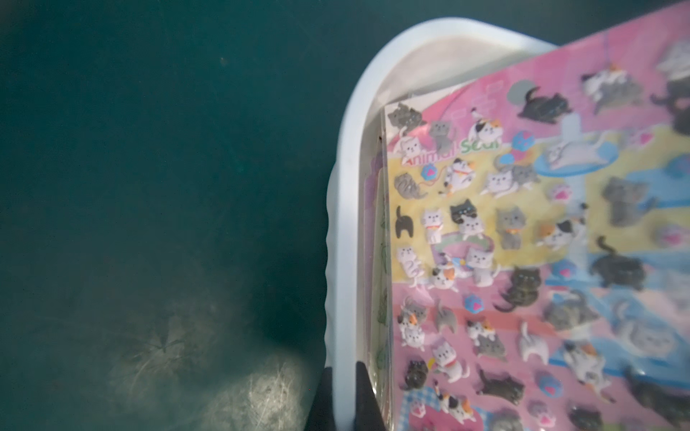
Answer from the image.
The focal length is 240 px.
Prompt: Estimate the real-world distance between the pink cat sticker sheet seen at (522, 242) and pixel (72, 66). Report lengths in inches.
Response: 7.5

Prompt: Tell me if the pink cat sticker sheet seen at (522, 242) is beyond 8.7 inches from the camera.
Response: no

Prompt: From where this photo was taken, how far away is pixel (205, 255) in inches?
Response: 4.5

